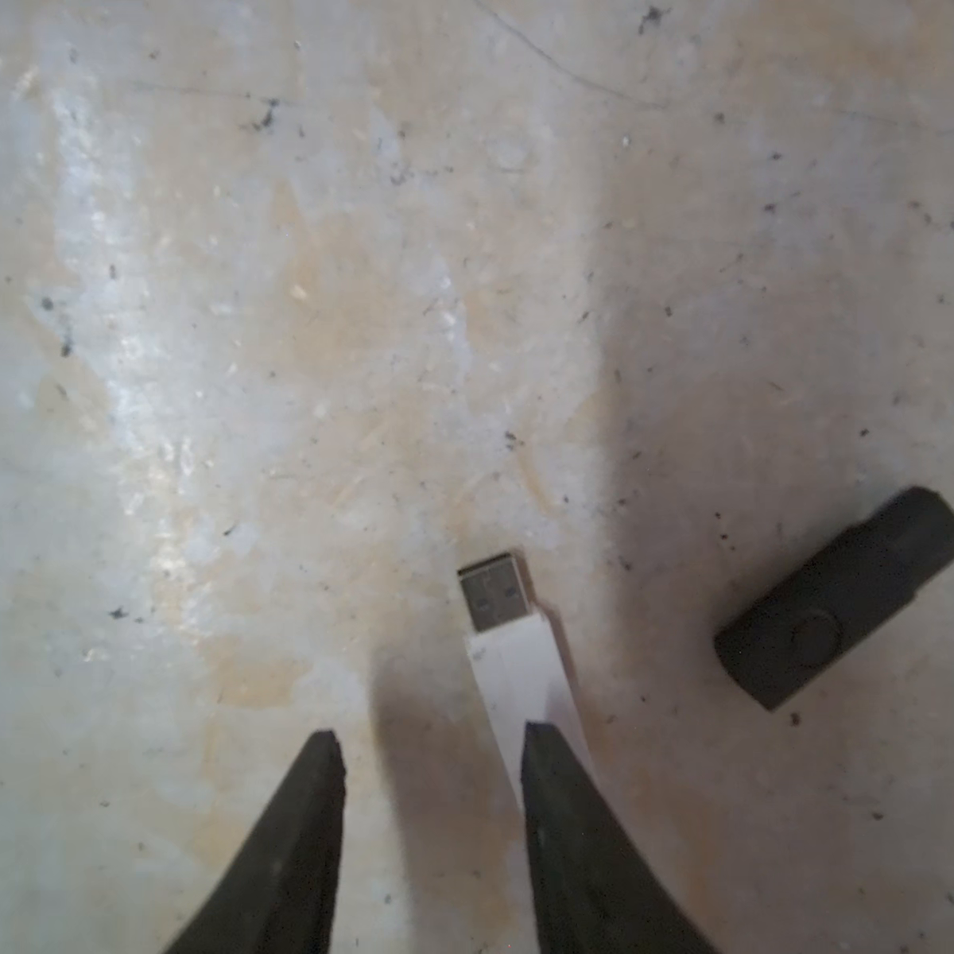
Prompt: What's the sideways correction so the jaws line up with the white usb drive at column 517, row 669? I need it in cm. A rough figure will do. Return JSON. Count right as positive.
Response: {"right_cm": 2}

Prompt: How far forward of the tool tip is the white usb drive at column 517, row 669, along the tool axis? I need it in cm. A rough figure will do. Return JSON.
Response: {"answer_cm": 2}

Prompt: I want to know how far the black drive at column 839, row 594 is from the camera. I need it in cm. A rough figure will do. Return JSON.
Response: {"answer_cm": 11}

